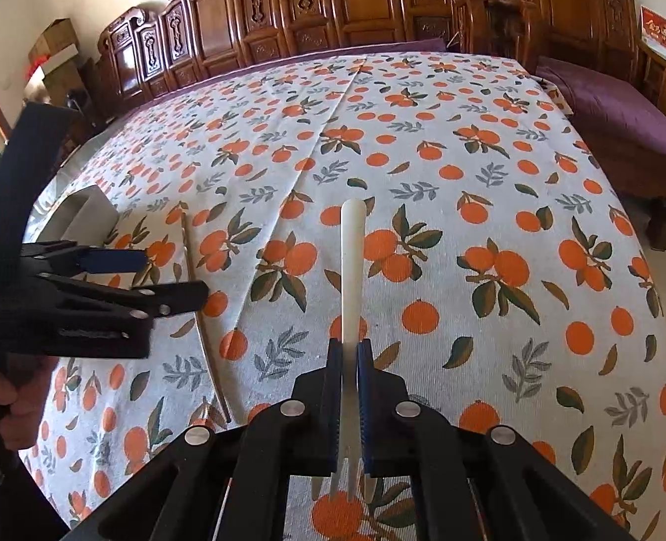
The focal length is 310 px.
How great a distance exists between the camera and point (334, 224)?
223 mm

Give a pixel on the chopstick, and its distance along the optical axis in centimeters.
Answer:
(203, 338), 18.8 centimeters

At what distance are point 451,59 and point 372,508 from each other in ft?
2.026

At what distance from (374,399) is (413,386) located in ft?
0.227

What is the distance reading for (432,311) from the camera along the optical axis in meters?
0.166

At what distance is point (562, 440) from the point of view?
104 millimetres

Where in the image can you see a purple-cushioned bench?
(619, 113)

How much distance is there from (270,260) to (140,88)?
188.4 centimetres

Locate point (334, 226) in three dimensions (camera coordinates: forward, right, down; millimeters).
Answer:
(222, 1, -32)

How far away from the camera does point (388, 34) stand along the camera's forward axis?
0.900 m

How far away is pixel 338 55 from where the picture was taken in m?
0.882

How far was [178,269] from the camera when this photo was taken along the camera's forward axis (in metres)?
0.232

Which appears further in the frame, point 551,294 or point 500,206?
point 500,206

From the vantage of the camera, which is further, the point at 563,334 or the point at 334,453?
the point at 563,334

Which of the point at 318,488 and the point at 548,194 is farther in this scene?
the point at 548,194

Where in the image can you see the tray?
(82,209)

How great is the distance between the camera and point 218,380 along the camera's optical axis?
0.551 feet

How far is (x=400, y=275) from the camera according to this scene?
18.6 cm

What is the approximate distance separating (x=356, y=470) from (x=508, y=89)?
473 mm

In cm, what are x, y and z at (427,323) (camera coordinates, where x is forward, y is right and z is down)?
(16.3, 5.2, 3.0)

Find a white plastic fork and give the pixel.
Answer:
(351, 266)
